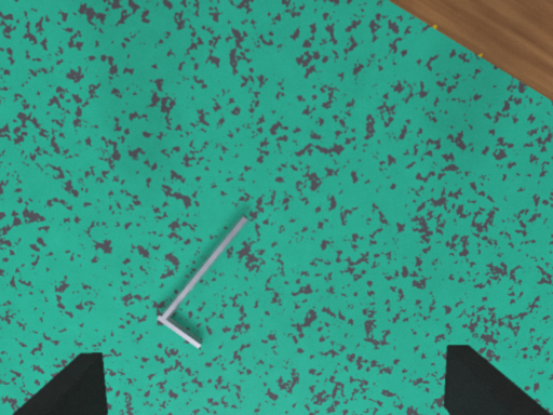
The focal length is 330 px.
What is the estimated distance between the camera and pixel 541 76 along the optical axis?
131 mm

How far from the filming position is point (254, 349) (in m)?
0.144

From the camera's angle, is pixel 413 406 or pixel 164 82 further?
pixel 413 406

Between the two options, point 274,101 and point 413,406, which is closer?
point 274,101

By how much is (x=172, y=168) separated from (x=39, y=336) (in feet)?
0.304

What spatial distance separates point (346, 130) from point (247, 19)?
0.183 ft

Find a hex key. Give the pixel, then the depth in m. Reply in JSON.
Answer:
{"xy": [196, 280], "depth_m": 0.135}

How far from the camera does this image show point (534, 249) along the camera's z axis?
14.1cm

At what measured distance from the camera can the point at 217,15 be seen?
123mm

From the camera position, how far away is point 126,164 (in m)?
0.131

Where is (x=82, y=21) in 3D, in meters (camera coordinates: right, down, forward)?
(-0.072, -0.069, 0.122)

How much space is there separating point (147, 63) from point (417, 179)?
11.6cm

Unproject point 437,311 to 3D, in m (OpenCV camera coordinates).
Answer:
(0.070, 0.045, 0.144)

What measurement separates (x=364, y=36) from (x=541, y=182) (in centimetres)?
9.4

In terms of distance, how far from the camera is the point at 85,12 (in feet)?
0.400

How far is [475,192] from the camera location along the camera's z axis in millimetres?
136

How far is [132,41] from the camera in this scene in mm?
124
